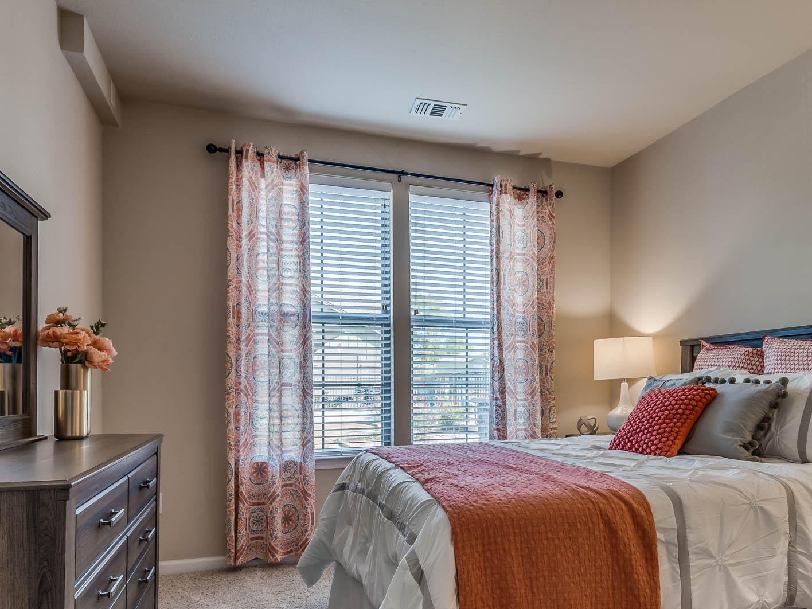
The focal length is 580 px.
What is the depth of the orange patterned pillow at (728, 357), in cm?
301.8
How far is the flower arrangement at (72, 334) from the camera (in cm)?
220.7
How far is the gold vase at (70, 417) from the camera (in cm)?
214.8
